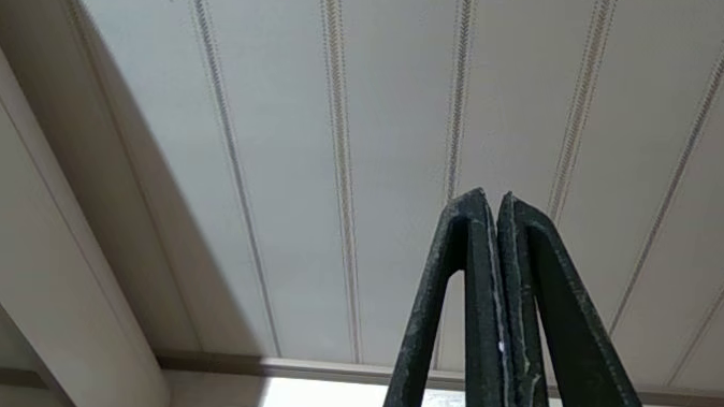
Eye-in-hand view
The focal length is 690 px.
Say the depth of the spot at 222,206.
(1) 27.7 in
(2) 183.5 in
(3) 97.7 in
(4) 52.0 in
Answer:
1
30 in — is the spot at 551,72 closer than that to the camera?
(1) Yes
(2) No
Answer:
1
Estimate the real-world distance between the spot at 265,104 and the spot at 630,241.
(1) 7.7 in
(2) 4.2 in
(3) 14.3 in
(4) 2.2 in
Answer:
3
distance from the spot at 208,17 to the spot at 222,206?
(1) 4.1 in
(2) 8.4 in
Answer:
2
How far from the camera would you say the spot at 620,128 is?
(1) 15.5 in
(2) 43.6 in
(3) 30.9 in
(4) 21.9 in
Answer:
4
